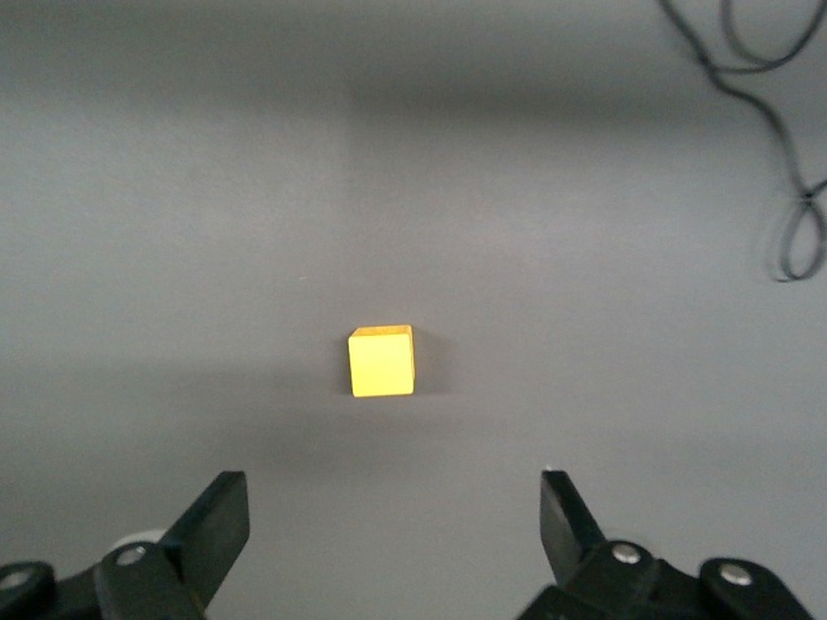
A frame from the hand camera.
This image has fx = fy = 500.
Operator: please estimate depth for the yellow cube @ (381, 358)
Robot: The camera is 0.405 m from the yellow cube @ (381, 358).
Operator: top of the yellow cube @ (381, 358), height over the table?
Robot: It reaches 0.049 m.
